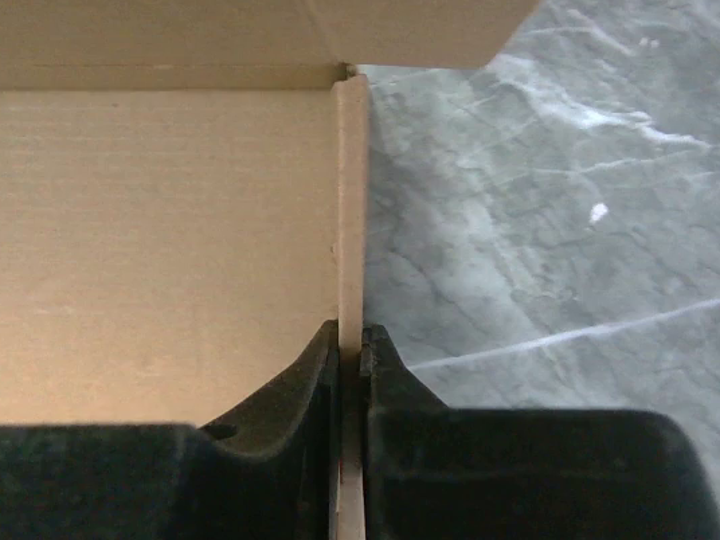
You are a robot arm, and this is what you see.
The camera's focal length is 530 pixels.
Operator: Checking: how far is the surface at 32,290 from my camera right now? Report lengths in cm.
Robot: 16.0 centimeters.
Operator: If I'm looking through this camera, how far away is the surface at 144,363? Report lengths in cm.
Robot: 16.4 centimeters.
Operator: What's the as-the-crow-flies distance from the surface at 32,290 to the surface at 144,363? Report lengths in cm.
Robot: 3.9 centimeters.
